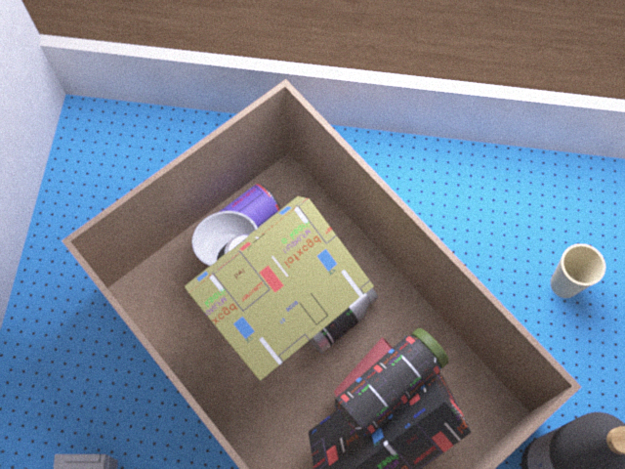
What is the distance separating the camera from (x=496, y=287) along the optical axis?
52.21 inches

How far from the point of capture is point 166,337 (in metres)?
1.292

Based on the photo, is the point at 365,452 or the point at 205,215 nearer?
the point at 365,452

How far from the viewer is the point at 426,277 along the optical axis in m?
1.240

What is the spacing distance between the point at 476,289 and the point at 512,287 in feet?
0.796

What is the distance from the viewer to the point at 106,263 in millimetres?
1250

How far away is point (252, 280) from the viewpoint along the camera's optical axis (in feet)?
3.593

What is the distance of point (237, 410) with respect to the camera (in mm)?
1250

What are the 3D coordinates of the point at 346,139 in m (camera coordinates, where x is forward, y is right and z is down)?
(1.424, 0.059, -0.167)

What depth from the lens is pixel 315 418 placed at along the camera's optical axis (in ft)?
4.089

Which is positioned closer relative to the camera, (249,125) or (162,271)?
(249,125)

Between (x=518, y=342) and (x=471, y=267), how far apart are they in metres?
0.252

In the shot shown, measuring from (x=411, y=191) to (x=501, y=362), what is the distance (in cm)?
33.8

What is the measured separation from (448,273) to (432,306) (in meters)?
0.168

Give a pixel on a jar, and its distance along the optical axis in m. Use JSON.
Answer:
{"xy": [392, 382], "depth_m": 1.050}

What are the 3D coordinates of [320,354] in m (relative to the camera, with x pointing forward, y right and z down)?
(1.283, 0.013, 0.189)

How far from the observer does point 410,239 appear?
1.192m
